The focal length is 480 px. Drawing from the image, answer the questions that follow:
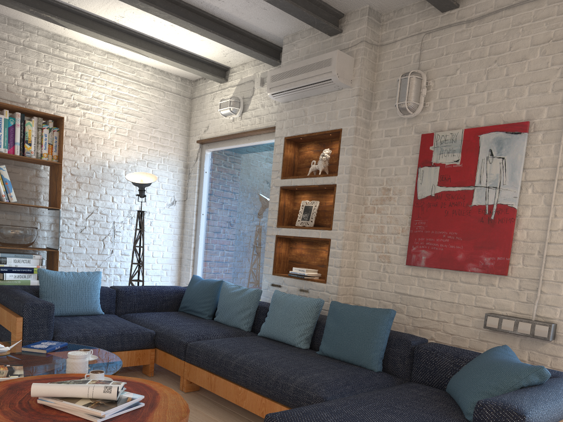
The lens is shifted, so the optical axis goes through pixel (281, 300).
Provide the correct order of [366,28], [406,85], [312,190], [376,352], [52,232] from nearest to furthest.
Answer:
[376,352], [406,85], [366,28], [312,190], [52,232]

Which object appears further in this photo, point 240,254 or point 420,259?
point 240,254

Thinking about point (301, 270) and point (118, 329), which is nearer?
point (118, 329)

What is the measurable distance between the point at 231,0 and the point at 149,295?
2.64m

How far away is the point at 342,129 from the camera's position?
384 cm

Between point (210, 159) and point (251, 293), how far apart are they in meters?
2.30

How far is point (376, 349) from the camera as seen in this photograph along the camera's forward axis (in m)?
3.10

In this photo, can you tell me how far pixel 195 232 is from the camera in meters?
5.83

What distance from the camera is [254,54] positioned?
442 cm

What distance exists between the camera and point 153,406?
6.69 feet

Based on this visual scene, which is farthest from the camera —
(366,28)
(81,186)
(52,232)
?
(81,186)

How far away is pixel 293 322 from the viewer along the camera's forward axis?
3624mm

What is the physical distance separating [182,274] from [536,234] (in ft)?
13.6

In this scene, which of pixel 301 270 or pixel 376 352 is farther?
pixel 301 270

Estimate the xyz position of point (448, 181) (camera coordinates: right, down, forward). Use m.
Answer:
(1.16, -0.82, 3.32)

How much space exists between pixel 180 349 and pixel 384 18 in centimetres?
301

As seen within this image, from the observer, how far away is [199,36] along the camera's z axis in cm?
449

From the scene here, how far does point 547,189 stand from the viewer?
9.46 feet

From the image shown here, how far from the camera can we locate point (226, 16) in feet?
13.3

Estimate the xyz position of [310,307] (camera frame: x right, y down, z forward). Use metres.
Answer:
(0.22, 0.06, 3.60)

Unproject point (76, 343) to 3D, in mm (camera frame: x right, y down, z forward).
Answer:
(-1492, 312, 3493)

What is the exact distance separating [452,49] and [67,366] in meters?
3.21

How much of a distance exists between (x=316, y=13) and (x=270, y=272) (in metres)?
2.13
